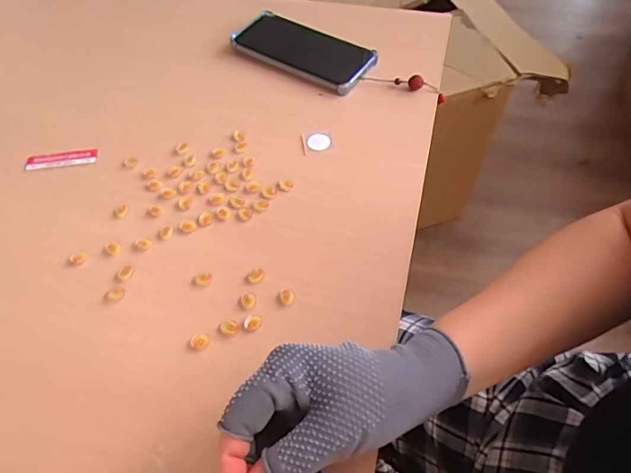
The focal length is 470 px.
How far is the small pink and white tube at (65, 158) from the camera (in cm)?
48.2
